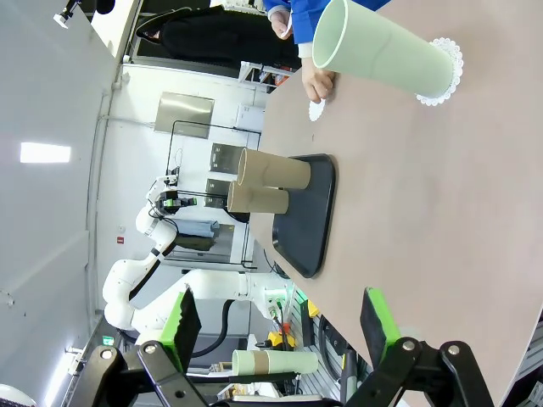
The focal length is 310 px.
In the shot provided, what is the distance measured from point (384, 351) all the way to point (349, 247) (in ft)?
1.416

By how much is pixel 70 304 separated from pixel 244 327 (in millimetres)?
2673

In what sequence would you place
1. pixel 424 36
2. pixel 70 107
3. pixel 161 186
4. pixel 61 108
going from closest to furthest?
pixel 424 36 → pixel 161 186 → pixel 61 108 → pixel 70 107

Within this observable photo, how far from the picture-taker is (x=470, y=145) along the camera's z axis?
11.15 inches

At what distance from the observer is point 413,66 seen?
0.935 feet

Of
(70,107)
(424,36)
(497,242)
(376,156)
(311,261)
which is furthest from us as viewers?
(70,107)

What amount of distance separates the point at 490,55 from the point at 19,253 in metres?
3.021

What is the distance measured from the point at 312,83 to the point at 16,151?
8.050 ft

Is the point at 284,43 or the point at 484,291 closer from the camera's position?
the point at 484,291

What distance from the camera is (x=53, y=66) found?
2115 millimetres

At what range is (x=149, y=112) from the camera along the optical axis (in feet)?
13.449

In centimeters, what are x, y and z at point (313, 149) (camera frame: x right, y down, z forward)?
(9.4, -15.5, 71.3)

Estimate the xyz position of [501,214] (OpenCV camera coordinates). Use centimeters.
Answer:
(22.0, 0.0, 24.0)

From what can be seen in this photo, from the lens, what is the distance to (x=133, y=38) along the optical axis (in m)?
4.020

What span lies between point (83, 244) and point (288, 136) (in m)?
3.767

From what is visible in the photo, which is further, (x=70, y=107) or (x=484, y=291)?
(x=70, y=107)

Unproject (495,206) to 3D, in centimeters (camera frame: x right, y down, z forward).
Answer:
(21.9, -0.9, 25.0)

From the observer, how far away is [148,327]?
100.3 cm

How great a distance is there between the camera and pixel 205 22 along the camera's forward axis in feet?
6.641

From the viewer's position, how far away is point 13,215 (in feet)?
6.140

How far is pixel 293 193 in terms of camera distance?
0.804m

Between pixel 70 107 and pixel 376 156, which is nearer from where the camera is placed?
pixel 376 156

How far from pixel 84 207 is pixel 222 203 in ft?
6.526
